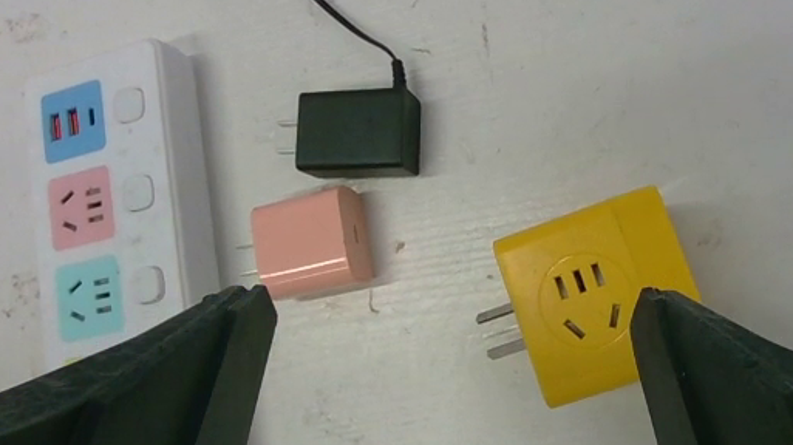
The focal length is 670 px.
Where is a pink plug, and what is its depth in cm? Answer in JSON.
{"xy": [309, 243], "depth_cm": 28.1}
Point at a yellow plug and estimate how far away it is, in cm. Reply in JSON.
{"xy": [600, 295], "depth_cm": 22.1}
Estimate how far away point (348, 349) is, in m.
0.301
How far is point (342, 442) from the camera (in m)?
0.296
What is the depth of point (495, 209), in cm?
29.2
